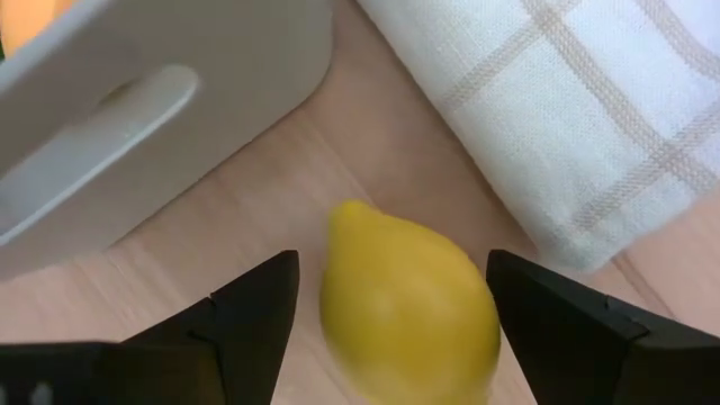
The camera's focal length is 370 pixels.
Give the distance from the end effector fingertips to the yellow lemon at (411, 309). Approx. 2.6 centimeters
